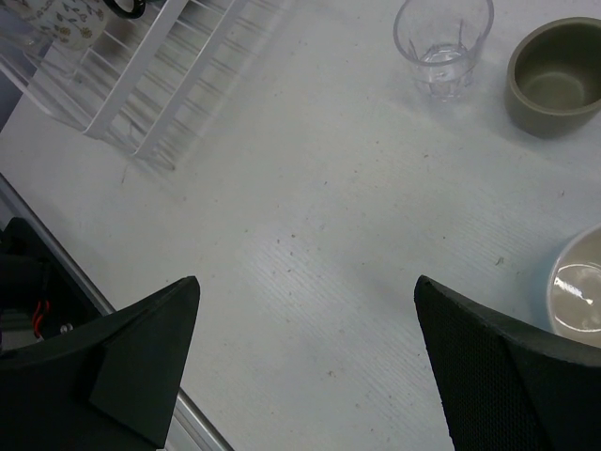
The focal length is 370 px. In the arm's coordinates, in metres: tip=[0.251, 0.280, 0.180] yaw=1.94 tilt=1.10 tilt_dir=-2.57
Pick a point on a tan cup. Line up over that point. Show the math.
Tan cup: pixel (554, 70)
Where the gripper would land: (383, 288)
Gap right in the image ≈ 0.134 m
Gap up in the image ≈ 0.156 m
Image right, in the arm's axes = (cos(yaw), sin(yaw)) = (cos(1.94), sin(1.94)) = (-0.361, 0.933)
Image up, in the arm's axes = (-sin(yaw), cos(yaw)) = (-0.933, -0.361)
Move = gap right · image right + gap up · image up = 0.134 · (-0.361, 0.933) + 0.156 · (-0.933, -0.361) = (-0.194, 0.069) m
New position = tip + move = (0.251, 0.280) + (-0.194, 0.069) = (0.057, 0.349) m
Distance to move = √((-0.194)² + 0.069²) = 0.206 m
Lined up already (within 0.02 m)? 0.206 ≥ 0.02, so no
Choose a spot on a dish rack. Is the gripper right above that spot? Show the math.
Dish rack: pixel (119, 89)
Where the gripper would land: (383, 288)
Gap right in the image ≈ -0.191 m
Gap up in the image ≈ 0.161 m
Image right, in the arm's axes = (cos(yaw), sin(yaw)) = (cos(1.94), sin(1.94)) = (-0.361, 0.933)
Image up, in the arm's axes = (-sin(yaw), cos(yaw)) = (-0.933, -0.361)
Move = gap right · image right + gap up · image up = -0.191 · (-0.361, 0.933) + 0.161 · (-0.933, -0.361) = (-0.081, -0.236) m
New position = tip + move = (0.251, 0.280) + (-0.081, -0.236) = (0.170, 0.044) m
Distance to move = √((-0.081)² + (-0.236)²) = 0.250 m
Lined up (within 0.02 m)? 0.250 ≥ 0.02, so no
